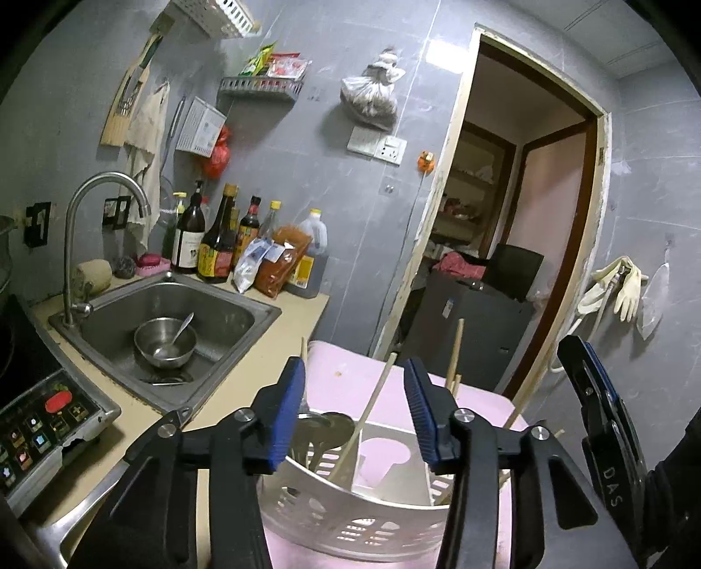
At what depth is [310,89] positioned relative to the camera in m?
0.682

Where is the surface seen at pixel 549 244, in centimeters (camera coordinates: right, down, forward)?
(113.5, -29.3, 122.5)

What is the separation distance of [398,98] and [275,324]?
77.0 centimetres

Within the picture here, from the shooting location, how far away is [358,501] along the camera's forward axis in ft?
0.416

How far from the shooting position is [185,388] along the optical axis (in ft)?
0.981

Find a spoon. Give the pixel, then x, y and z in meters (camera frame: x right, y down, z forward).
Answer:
(182, 331), at (-0.427, 0.090, 0.579)

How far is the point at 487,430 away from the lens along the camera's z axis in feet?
0.222

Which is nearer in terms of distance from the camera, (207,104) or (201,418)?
(201,418)

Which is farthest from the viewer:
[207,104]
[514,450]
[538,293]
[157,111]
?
[538,293]

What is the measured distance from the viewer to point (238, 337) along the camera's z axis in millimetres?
608

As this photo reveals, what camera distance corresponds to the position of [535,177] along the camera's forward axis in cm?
145.4

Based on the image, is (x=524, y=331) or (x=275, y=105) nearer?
(x=275, y=105)

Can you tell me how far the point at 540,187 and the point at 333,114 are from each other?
150.7 cm

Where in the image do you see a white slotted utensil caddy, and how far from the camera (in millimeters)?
(351, 521), 136 millimeters

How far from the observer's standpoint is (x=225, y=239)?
0.647m

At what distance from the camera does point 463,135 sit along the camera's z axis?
1792mm

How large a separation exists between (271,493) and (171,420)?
14.8 cm

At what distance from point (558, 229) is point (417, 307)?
3.445ft

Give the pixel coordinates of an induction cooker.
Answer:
(44,425)

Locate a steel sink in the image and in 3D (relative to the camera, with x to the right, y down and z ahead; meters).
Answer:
(259, 307), at (-0.222, 0.028, 0.617)

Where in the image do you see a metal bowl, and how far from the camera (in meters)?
(164, 346), 0.540 meters

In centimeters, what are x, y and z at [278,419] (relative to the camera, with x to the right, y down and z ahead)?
(-2.3, 4.0, 7.7)
